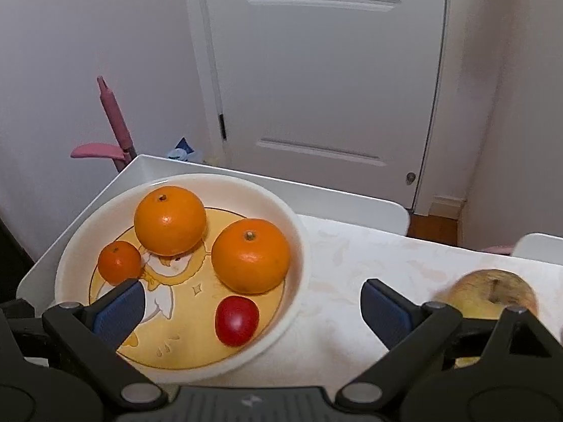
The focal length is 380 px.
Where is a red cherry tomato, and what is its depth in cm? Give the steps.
Pixel: (238, 313)
Edges: (215, 321), (258, 321)
Apparent size = 258 − 215 = 43 px
True size ≈ 2.9 cm
Depth = focal length × true size ÷ apparent size = 380 × 2.9 ÷ 43 = 25.6 cm
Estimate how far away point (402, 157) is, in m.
1.249
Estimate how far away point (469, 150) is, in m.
1.118
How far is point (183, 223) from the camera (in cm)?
29.7
